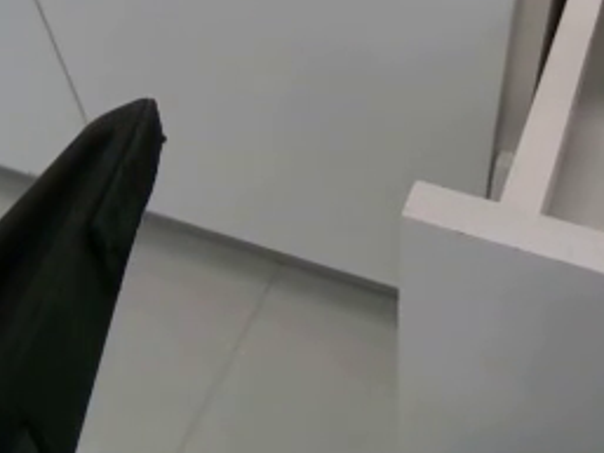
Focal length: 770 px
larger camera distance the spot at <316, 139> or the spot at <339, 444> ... the spot at <339, 444>
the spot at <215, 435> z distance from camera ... 75 cm
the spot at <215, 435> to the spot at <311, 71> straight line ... 37 cm
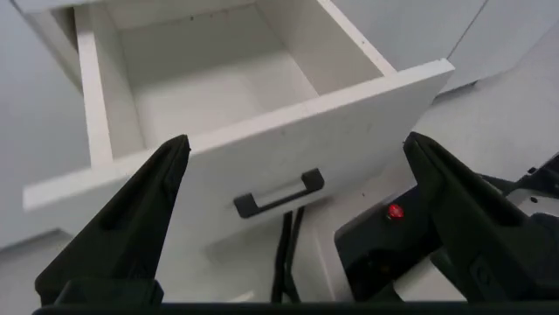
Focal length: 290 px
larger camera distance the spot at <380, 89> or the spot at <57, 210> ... the spot at <380, 89>
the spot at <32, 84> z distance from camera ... 35 cm
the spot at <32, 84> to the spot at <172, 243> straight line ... 26 cm
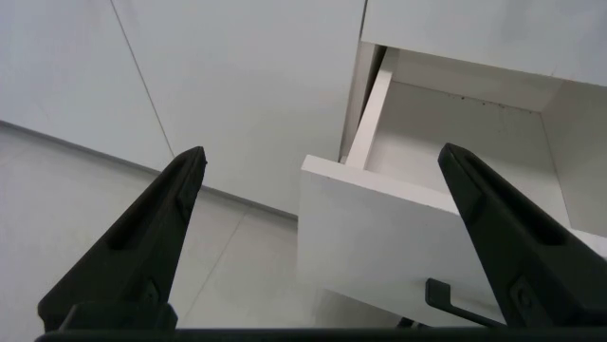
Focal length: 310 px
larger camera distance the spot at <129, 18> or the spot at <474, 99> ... the spot at <474, 99>
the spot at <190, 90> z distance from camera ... 54 cm
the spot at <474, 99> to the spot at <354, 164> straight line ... 42 cm
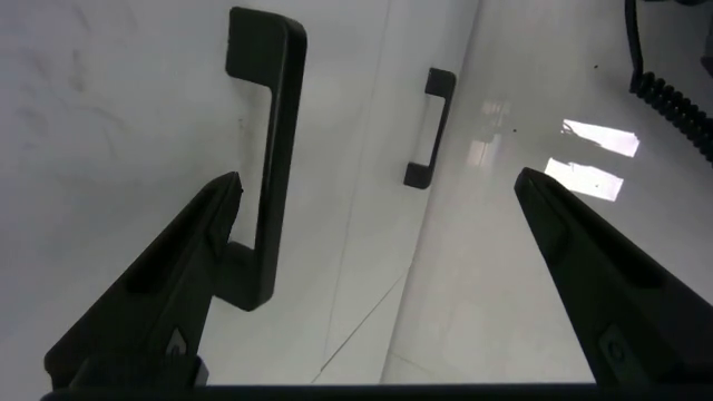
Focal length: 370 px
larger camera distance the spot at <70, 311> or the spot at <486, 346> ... the spot at <486, 346>
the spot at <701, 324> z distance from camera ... 7 cm
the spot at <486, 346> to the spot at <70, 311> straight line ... 50 cm
